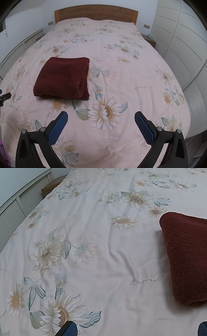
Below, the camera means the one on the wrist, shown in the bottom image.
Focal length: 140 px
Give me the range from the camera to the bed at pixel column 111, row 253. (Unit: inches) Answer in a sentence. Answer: From the viewpoint of this photo, the bed at pixel column 111, row 253 is 14.0 inches away.
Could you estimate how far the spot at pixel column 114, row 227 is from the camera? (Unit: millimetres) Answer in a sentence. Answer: The z-distance from the camera to the spot at pixel column 114, row 227 is 425 millimetres.
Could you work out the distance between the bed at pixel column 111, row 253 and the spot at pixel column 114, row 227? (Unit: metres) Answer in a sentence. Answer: The segment joining the bed at pixel column 111, row 253 and the spot at pixel column 114, row 227 has a length of 0.105 metres.
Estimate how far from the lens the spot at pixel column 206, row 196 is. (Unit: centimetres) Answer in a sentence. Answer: The spot at pixel column 206, row 196 is at a depth of 47.8 centimetres.
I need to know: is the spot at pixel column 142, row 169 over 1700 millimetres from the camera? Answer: No.
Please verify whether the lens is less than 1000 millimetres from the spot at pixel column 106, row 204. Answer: Yes.
